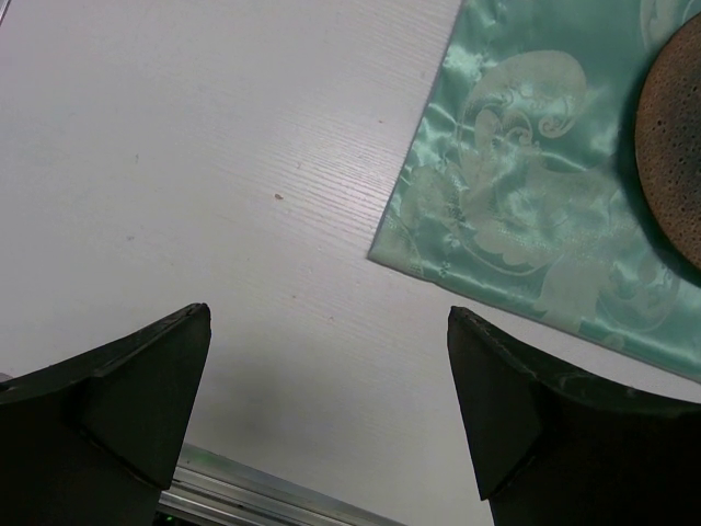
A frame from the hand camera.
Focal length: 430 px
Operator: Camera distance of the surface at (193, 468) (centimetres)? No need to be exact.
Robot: Close to 34 cm.
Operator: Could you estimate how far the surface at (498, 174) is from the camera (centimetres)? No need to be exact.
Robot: 34 cm, roughly.
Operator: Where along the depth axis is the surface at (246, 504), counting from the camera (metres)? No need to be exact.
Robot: 0.34 m or so.
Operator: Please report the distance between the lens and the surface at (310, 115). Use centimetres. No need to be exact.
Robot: Roughly 34 cm from the viewpoint.
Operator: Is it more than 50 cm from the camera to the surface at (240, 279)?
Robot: Nope.
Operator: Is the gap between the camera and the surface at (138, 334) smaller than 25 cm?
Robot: Yep.
